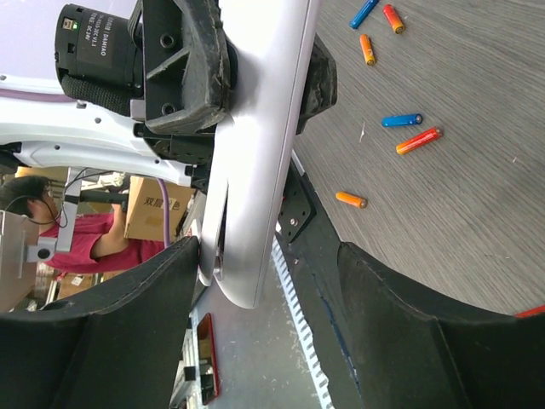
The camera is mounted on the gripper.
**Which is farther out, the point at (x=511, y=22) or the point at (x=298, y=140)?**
point at (x=298, y=140)

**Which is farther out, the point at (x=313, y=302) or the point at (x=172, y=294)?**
point at (x=313, y=302)

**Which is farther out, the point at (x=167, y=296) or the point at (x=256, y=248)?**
point at (x=256, y=248)

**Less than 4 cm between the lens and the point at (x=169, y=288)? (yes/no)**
No.

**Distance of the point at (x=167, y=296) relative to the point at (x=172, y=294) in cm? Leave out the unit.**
0.6

